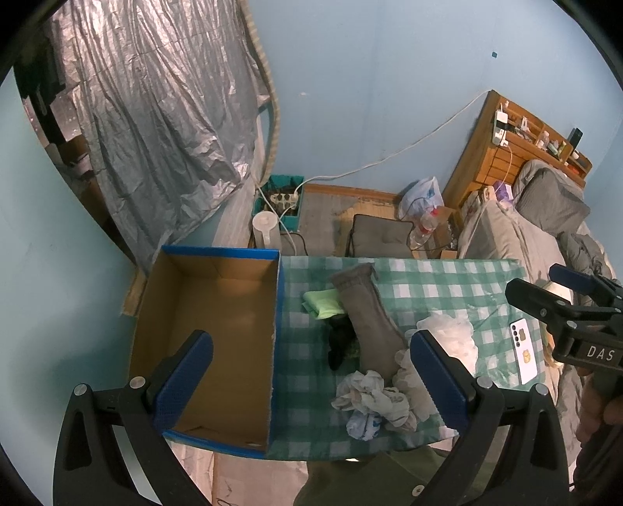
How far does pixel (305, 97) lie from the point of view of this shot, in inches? about 38.1 in
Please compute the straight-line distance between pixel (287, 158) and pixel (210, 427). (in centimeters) about 135.0 cm
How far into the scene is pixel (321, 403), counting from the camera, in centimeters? about 35.0 cm
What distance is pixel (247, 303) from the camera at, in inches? about 17.1 in
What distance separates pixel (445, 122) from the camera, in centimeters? about 96.0 cm
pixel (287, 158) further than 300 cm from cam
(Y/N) N
